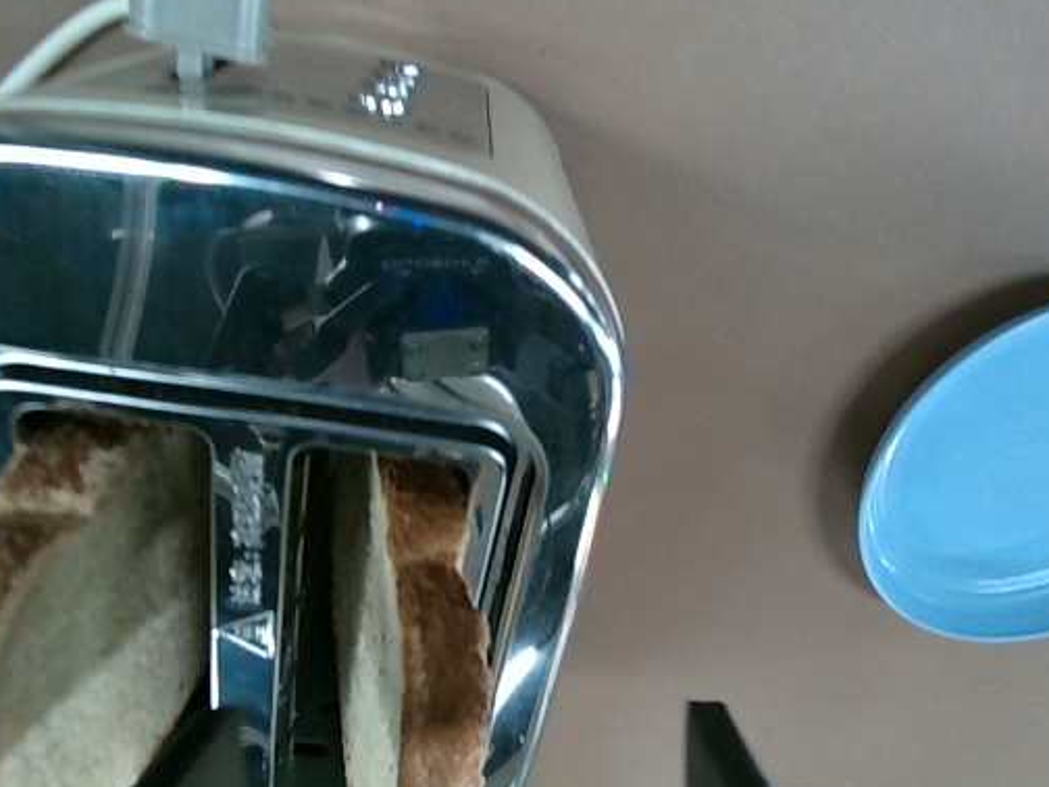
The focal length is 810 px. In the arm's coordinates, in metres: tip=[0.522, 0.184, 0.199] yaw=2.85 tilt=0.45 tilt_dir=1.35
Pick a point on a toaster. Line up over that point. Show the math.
Toaster: at (315, 255)
Where the gripper would land: (468, 724)
Gap right in the picture ≈ -0.022 m
Gap up in the picture ≈ 0.091 m
Picture right, in the arm's axes = (cos(yaw), sin(yaw)) = (cos(2.85), sin(2.85)) = (-0.958, 0.287)
Picture up, in the arm's axes = (-sin(yaw), cos(yaw)) = (-0.287, -0.958)
Move = gap right * picture right + gap up * picture up = -0.022 * (-0.958, 0.287) + 0.091 * (-0.287, -0.958) = (-0.005, -0.093) m
New position = tip + move = (0.522, 0.184) + (-0.005, -0.093) = (0.517, 0.091) m
Length of the move = sqrt((-0.005)^2 + (-0.093)^2) = 0.093 m
Lined up already (within 0.02 m)? 0.093 >= 0.02, so no
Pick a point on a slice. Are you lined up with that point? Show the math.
Slice: at (413, 638)
Where the gripper would land: (468, 724)
Gap right in the picture ≈ -0.009 m
Gap up in the picture ≈ 0.027 m
Picture right, in the arm's axes = (cos(yaw), sin(yaw)) = (cos(2.85), sin(2.85)) = (-0.958, 0.287)
Picture up, in the arm's axes = (-sin(yaw), cos(yaw)) = (-0.287, -0.958)
Move = gap right * picture right + gap up * picture up = -0.009 * (-0.958, 0.287) + 0.027 * (-0.287, -0.958) = (0.001, -0.028) m
New position = tip + move = (0.522, 0.184) + (0.001, -0.028) = (0.523, 0.156) m
Length of the move = sqrt(0.001^2 + (-0.028)^2) = 0.028 m
Lined up (within 0.02 m)? 0.028 >= 0.02, so no
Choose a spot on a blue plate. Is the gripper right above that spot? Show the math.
Blue plate: at (1018, 513)
Where the gripper would land: (468, 724)
Gap right in the picture ≈ 0.270 m
Gap up in the picture ≈ -0.117 m (measured in the arm's xy plane; from this camera angle, the point appears above the landing spot)
Picture right, in the arm's axes = (cos(yaw), sin(yaw)) = (cos(2.85), sin(2.85)) = (-0.958, 0.287)
Picture up, in the arm's axes = (-sin(yaw), cos(yaw)) = (-0.287, -0.958)
Move = gap right * picture right + gap up * picture up = 0.270 * (-0.958, 0.287) + (-0.117) * (-0.287, -0.958) = (-0.225, 0.190) m
New position = tip + move = (0.522, 0.184) + (-0.225, 0.190) = (0.297, 0.374) m
Length of the move = sqrt((-0.225)^2 + 0.190^2) = 0.294 m
Lined up (within 0.02 m)? 0.294 >= 0.02, so no
